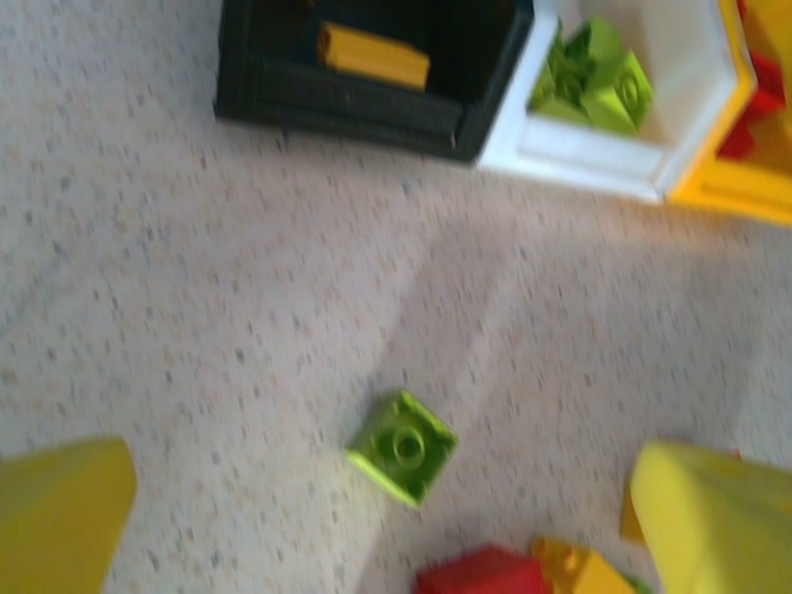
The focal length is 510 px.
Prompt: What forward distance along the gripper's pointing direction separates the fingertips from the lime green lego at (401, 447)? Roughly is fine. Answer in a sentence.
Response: The approach-axis offset between the TCP and the lime green lego at (401, 447) is 8 centimeters.

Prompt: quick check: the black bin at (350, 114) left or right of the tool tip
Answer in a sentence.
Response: To grasp the black bin at (350, 114), the jaws have to slide left.

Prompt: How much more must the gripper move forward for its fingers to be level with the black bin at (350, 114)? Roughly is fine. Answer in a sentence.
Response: Looking down the gripper's axis, the fingertips are behind the black bin at (350, 114) by 16 centimeters.

